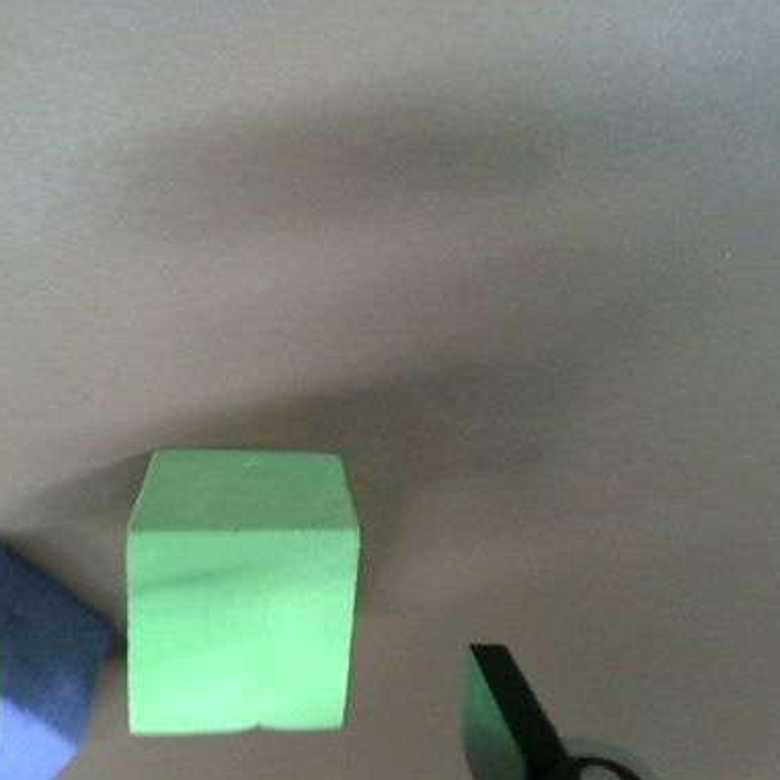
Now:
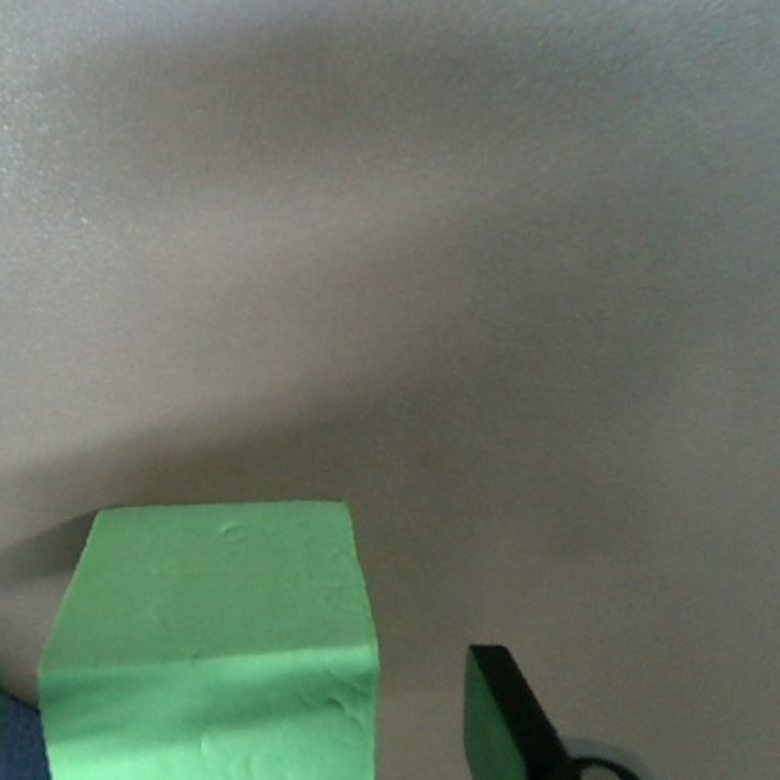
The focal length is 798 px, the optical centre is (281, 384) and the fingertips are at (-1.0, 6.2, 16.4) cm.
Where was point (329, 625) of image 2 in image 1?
[326, 519]
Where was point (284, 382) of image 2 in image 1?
[298, 362]
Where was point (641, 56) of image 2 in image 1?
[564, 144]
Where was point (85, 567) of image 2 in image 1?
[150, 480]
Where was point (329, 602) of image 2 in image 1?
[327, 508]
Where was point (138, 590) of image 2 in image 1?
[191, 494]
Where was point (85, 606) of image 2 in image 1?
[154, 500]
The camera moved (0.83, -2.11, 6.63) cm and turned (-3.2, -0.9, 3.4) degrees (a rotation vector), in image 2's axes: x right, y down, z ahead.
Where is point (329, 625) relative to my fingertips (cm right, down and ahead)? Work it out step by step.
Match in image 1: (326, 519)
Lens distortion: small
Corrected for the turn = (326, 519) rotated by (3.2, 0.9, -3.4) degrees = (345, 470)
Shift in y = 470 − 625 = -155 px
Pixels from centre = 470 − 384 = 86 px
Depth = (focal length × move down − pixels from centre × move ahead) ÷ shift = (798 × (-2.11) − 86 × 6.63) ÷ (-155) = (-1683.78 − 570.18) ÷ (-155) = -2253.96 ÷ (-155) = 14.5 cm
Right of the camera = (x − centre x) × depth ÷ focal length = (329 − 281) × 14.5 ÷ 798 = 0.9 cm
Down from the camera = (y − centre y) × depth ÷ focal length = (625 − 384) × 14.5 ÷ 798 = 4.4 cm
From the fingertips = (right, down, depth) − fingertips = (0.9, 4.4, 14.5) − (-1.0, 6.2, 16.4) = (1.9, -1.8, -1.9) cm
Would the fingertips close on that exact spot? no
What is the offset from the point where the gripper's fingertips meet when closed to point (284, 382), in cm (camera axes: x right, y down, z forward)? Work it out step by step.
Match in image 1: (298, 362)
Lens distortion: small
Corrected for the turn = (298, 362) rotated by (3.2, 0.9, -3.4) degrees = (308, 316)
Shift in y = 316 − 382 = -66 px
Pixels from centre = 316 − 384 = -68 px
Depth = (focal length × move down − pixels from centre × move ahead) ÷ shift = (798 × (-2.11) − (-68) × 6.63) ÷ (-66) = (-1683.78 − (-450.84)) ÷ (-66) = -1232.94 ÷ (-66) = 18.7 cm
Right of the camera = (x − centre x) × depth ÷ focal length = (284 − 281) × 18.7 ÷ 798 = 0.1 cm
Down from the camera = (y − centre y) × depth ÷ focal length = (382 − 384) × 18.7 ÷ 798 = 0.0 cm
From the fingertips = (right, down, depth) − fingertips = (0.1, 0.0, 18.7) − (-1.0, 6.2, 16.4) = (1.1, -6.2, 2.3) cm
Would the fingertips close on that exact spot? no
